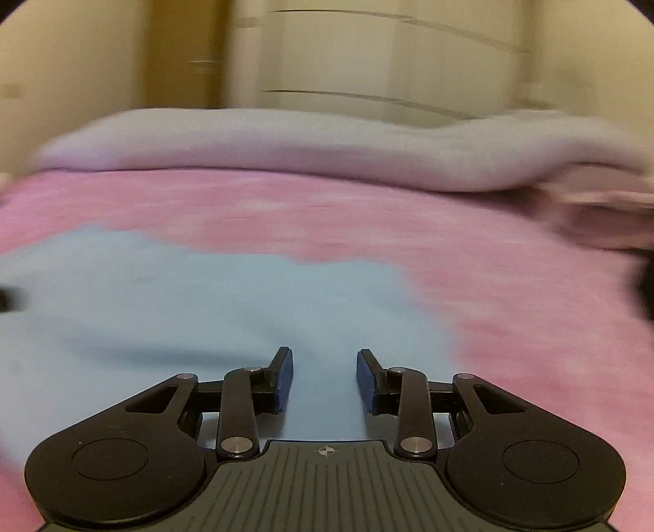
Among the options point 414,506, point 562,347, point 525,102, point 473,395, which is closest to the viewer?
point 414,506

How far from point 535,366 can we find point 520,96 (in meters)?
2.15

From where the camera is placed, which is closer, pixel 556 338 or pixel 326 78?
pixel 556 338

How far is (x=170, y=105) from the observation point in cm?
171.4

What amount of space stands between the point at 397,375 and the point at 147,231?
1.218ft

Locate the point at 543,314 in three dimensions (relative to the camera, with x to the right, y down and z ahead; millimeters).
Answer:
(224, 27, 251)

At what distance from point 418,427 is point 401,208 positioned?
18.09 inches

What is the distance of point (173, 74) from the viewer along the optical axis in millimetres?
1591

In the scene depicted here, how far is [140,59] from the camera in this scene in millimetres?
1509

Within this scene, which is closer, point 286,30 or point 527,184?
point 527,184

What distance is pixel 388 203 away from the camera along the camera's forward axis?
1.631ft

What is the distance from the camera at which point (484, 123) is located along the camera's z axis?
2.478 ft

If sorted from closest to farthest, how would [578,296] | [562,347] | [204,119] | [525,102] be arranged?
[562,347]
[578,296]
[204,119]
[525,102]

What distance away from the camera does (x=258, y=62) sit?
1576 millimetres

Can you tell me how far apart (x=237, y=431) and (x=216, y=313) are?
134 mm

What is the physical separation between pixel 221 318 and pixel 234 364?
0.131 feet

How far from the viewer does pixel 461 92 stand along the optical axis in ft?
4.95

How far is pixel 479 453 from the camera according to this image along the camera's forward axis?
0.168 feet

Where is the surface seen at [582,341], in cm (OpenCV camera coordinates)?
(25.3, 5.2, 21.5)

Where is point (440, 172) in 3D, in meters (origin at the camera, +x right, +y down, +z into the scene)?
(0.236, -0.232, 0.554)

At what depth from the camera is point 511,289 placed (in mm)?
292

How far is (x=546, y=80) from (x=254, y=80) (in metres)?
1.87

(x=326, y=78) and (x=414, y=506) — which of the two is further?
(x=326, y=78)
